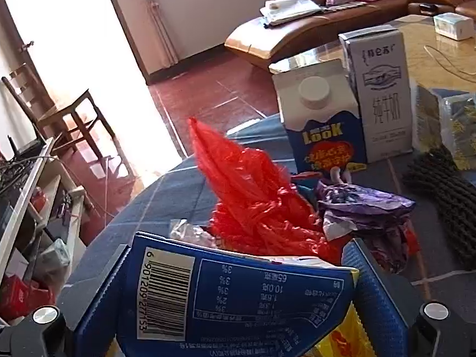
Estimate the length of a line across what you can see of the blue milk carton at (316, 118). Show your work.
Real span ≈ 7.1 cm
Edges: (283, 125), (358, 110)
Span in pixels = √((358 - 283)² + (125 - 110)²) = 76 px
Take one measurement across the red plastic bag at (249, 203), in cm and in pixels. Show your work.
Real span ≈ 7.3 cm
Edges: (213, 234), (287, 172)
Span in pixels = √((287 - 213)² + (234 - 172)²) = 97 px
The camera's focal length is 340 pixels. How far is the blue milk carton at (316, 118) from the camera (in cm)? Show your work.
Depth = focal length · real span / span in pixels = 340 · 7.1 / 76 = 31.8 cm
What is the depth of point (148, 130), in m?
2.446
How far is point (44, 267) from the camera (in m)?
1.041
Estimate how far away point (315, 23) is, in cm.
192.2
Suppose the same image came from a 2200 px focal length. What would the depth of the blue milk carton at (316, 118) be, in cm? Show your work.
Depth = focal length · real span / span in pixels = 2200 · 7.1 / 76 = 205.5 cm
